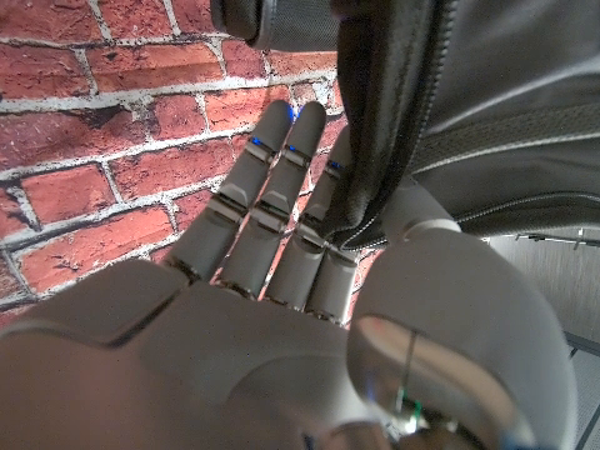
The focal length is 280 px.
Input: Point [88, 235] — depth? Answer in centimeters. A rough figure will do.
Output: Approx. 41 cm
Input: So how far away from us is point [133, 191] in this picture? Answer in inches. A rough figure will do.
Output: Approx. 17 in
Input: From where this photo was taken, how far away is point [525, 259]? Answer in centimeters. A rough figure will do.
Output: Approx. 181 cm
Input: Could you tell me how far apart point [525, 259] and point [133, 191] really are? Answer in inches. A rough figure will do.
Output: Approx. 90 in
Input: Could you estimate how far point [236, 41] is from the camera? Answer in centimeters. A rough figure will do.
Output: Approx. 50 cm
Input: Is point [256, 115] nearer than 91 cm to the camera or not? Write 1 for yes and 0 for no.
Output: 1
